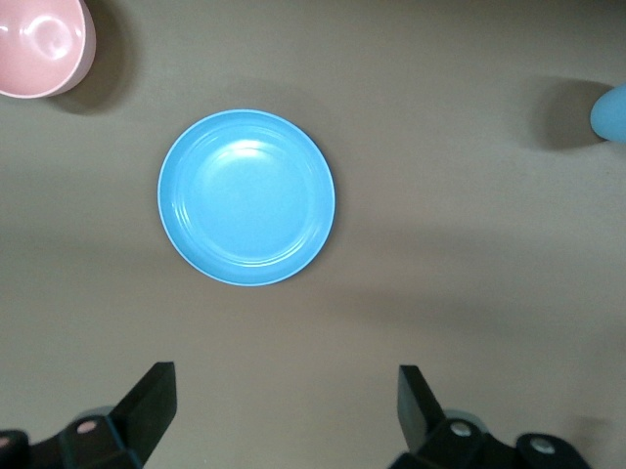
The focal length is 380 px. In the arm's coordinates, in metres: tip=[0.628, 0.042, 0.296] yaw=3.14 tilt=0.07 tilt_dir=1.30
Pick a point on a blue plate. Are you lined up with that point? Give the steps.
Blue plate: at (246, 191)
Going straight down, the gripper lands at: (308, 241)
Gap right in the picture ≈ -0.071 m
Gap up in the picture ≈ 0.059 m
Picture right, in the arm's axes = (cos(yaw), sin(yaw)) = (cos(3.14), sin(3.14)) = (-1.000, 0.002)
Picture up, in the arm's axes = (-sin(yaw), cos(yaw)) = (-0.002, -1.000)
Move = gap right × picture right + gap up × picture up = -0.071 × (-1.000, 0.002) + 0.059 × (-0.002, -1.000) = (0.071, -0.059) m
Goal = tip + move = (0.628, 0.042) + (0.071, -0.059) = (0.699, -0.017) m
Distance to move = √(0.071² + (-0.059)²) = 0.092 m
Lined up (within 0.02 m)? 0.092 ≥ 0.02, so no
